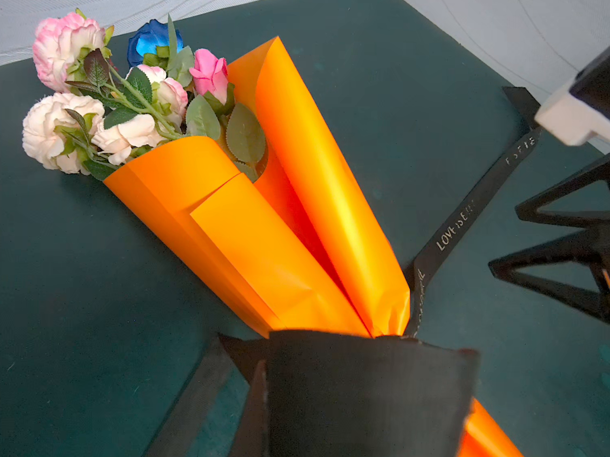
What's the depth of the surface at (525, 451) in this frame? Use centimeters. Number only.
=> 26.5
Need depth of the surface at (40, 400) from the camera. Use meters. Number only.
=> 0.176
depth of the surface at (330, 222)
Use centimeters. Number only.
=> 19.9
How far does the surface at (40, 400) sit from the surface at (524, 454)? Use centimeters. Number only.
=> 39.4
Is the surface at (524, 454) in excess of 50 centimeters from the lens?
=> Nope.
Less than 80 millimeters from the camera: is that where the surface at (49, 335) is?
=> Nope.
